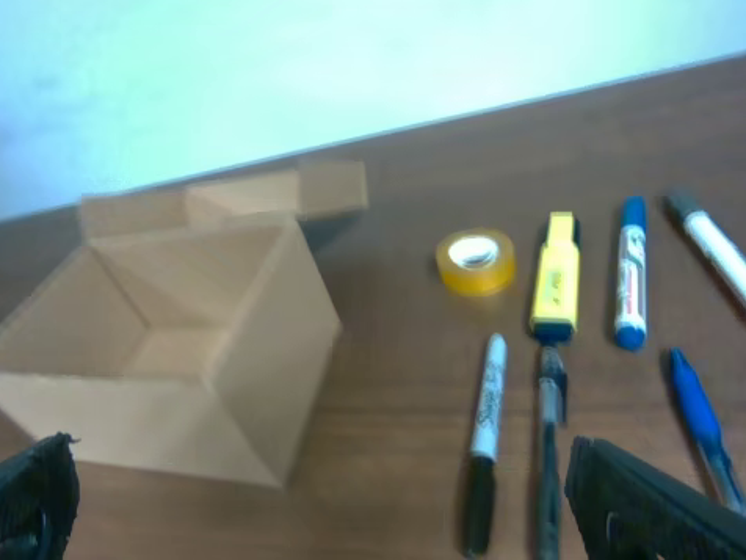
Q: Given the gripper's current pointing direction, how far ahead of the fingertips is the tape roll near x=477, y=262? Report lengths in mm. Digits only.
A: 278
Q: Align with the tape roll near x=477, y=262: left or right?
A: right
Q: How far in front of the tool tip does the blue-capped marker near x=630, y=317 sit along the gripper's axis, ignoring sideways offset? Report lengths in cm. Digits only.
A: 18.9
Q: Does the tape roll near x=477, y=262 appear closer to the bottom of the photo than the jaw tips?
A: no
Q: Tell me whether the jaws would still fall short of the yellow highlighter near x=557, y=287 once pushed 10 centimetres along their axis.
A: yes
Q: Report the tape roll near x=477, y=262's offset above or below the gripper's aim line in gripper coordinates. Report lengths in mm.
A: down 78
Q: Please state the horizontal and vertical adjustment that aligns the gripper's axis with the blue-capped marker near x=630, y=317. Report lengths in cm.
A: right 17.6; down 7.4
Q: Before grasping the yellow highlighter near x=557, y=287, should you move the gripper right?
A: yes
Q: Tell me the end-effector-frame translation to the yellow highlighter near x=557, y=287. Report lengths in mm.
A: right 149; down 74; forward 229
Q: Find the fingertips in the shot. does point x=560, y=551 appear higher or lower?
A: lower
